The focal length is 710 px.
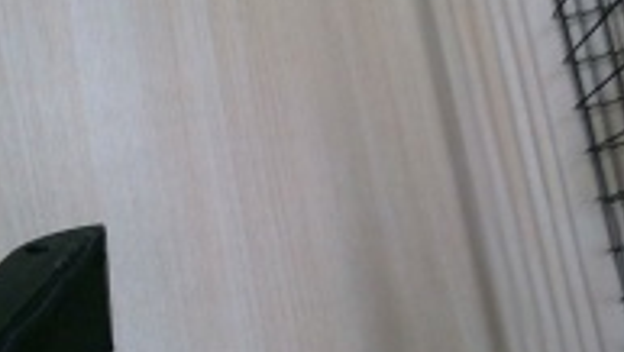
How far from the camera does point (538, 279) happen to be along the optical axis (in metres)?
0.191

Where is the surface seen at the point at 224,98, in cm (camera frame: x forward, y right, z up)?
(20.4, -2.5, 2.2)

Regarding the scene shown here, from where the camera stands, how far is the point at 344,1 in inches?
8.11

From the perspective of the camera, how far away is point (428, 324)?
0.191m

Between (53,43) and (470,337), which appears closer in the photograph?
(470,337)

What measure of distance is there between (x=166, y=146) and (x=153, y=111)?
0.45 inches

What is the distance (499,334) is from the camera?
0.189 metres

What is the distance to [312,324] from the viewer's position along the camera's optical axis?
0.633ft

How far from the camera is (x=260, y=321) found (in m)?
0.194

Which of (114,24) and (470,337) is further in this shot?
(114,24)

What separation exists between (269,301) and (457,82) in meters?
0.081

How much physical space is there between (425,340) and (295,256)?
0.042 m

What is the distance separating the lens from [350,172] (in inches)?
7.81

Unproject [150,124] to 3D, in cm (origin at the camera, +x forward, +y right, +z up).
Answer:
(20.4, -4.7, 1.5)

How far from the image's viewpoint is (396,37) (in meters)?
0.203

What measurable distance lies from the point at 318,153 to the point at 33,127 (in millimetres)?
84

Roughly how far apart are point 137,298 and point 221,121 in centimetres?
5.6

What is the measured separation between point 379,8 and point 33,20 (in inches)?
4.06

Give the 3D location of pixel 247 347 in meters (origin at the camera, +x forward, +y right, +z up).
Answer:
(0.193, -0.018, -0.048)

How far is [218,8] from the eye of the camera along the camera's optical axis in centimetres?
20.8
